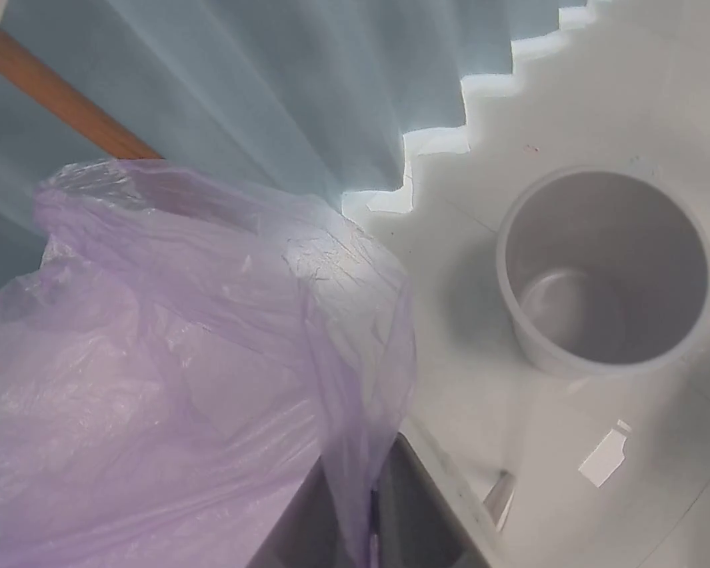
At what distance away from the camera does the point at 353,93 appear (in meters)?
0.569

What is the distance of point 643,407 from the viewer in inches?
17.60

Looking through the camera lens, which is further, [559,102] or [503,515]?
[559,102]

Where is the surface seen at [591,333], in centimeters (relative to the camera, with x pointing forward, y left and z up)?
(50.4, -39.0, -8.8)

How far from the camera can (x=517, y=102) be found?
798mm

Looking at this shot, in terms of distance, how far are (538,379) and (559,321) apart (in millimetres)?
106

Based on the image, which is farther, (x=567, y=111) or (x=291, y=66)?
(x=567, y=111)

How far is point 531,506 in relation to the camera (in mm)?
477

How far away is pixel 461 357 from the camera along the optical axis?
63.5 centimetres

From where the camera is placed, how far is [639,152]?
59.3 centimetres

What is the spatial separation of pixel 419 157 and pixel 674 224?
671 millimetres

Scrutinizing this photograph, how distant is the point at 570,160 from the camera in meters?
0.672

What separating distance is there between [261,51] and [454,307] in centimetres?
59.2

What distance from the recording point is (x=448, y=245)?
74.4 centimetres

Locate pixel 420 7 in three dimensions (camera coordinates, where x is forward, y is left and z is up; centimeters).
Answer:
(51.0, -11.9, 50.5)

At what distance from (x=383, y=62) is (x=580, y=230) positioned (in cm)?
52.4

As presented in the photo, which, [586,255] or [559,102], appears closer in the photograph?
[586,255]

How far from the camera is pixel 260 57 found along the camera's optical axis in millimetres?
498

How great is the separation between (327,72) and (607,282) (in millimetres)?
596

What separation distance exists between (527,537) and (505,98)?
0.999m

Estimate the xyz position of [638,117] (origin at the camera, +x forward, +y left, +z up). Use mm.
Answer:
(616, -678, 385)
